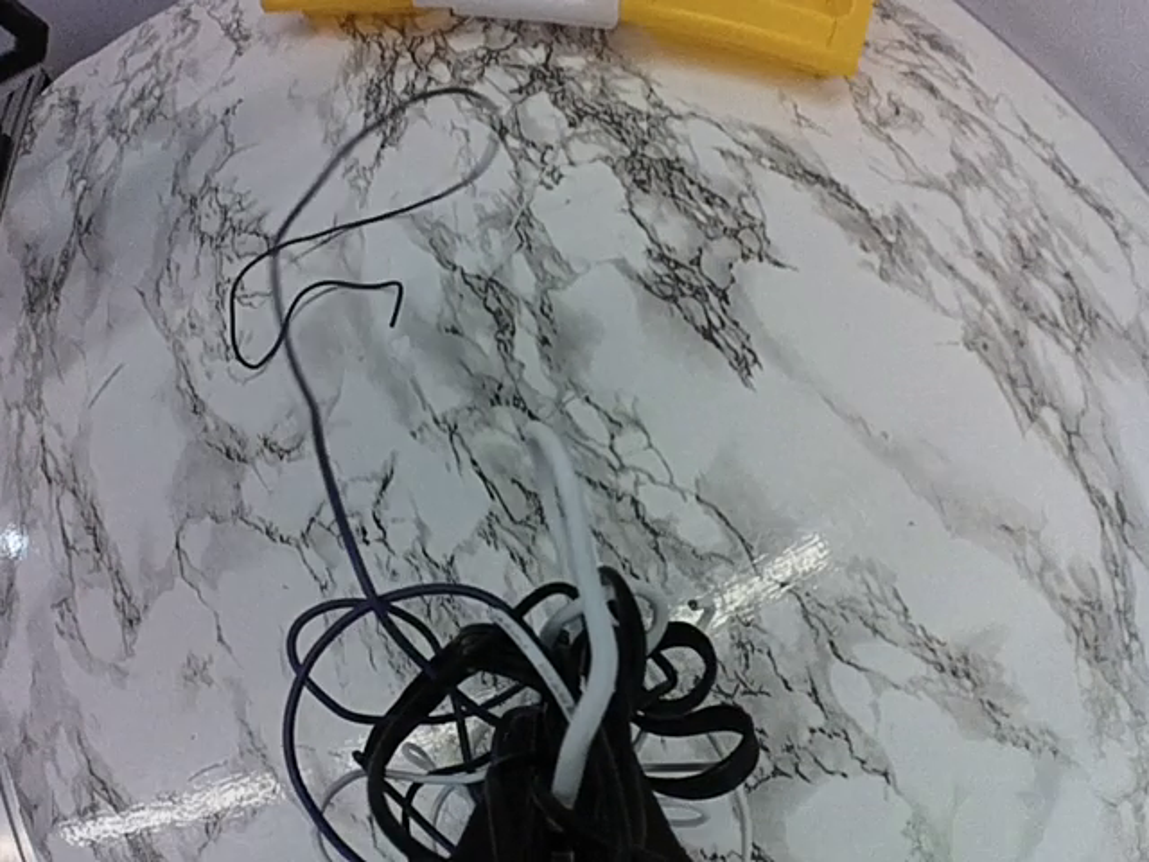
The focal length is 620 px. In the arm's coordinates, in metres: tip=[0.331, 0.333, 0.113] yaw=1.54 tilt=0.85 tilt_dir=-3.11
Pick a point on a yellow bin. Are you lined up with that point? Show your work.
Yellow bin: pixel (808, 35)
Where the gripper would land if lowered straight down: (586, 705)
Gap right in the picture ≈ 0.117 m
Gap up in the picture ≈ 0.275 m
Picture right, in the arm's axes = (cos(yaw), sin(yaw)) = (cos(1.54), sin(1.54)) = (0.031, 1.000)
Picture up, in the arm's axes = (-sin(yaw), cos(yaw)) = (-1.000, 0.031)
Move = gap right · picture right + gap up · picture up = 0.117 · (0.031, 1.000) + 0.275 · (-1.000, 0.031) = (-0.271, 0.126) m
Target = tip + move = (0.331, 0.333) + (-0.271, 0.126) = (0.060, 0.459) m
Distance to move = √((-0.271)² + 0.126²) = 0.299 m
Lined up (within 0.02 m)? 0.299 ≥ 0.02, so no
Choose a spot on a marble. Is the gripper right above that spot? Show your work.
Marble: pixel (823, 322)
Where the gripper would land if lowered straight down: (586, 705)
Gap right in the picture ≈ 0.096 m
Gap up in the picture ≈ 0.135 m
Picture right, in the arm's axes = (cos(yaw), sin(yaw)) = (cos(1.54), sin(1.54)) = (0.031, 1.000)
Picture up, in the arm's axes = (-sin(yaw), cos(yaw)) = (-1.000, 0.031)
Move = gap right · picture right + gap up · picture up = 0.096 · (0.031, 1.000) + 0.135 · (-1.000, 0.031) = (-0.132, 0.100) m
Target = tip + move = (0.331, 0.333) + (-0.132, 0.100) = (0.199, 0.433) m
Distance to move = √((-0.132)² + 0.100²) = 0.166 m
Lined up (within 0.02 m)? 0.166 ≥ 0.02, so no
